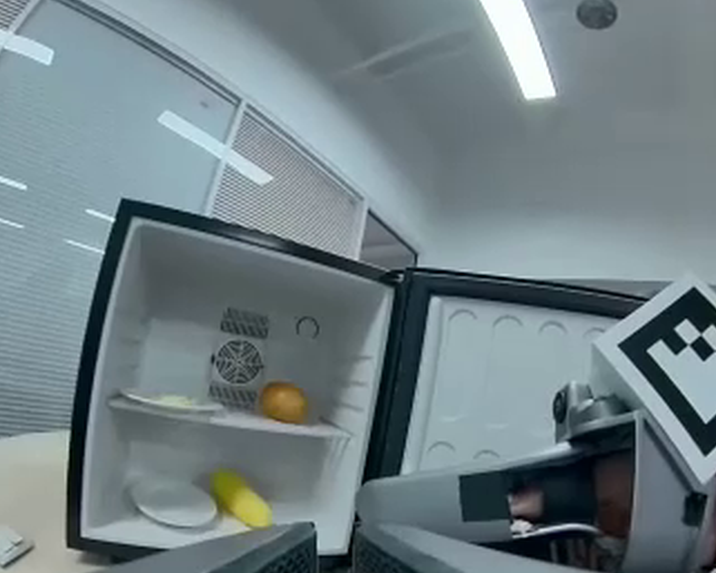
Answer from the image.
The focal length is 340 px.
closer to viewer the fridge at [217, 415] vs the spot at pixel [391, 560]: spot at pixel [391, 560]
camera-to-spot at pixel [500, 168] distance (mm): 2913
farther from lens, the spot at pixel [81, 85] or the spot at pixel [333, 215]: spot at pixel [333, 215]
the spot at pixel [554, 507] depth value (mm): 100
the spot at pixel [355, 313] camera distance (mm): 574
